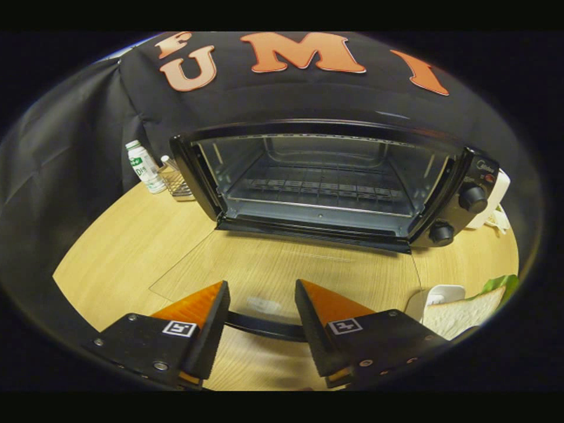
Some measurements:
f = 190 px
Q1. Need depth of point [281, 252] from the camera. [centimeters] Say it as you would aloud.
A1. Twenty-seven centimetres.

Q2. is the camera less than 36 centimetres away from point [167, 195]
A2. No.

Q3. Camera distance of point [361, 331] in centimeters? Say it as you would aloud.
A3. Seven centimetres.

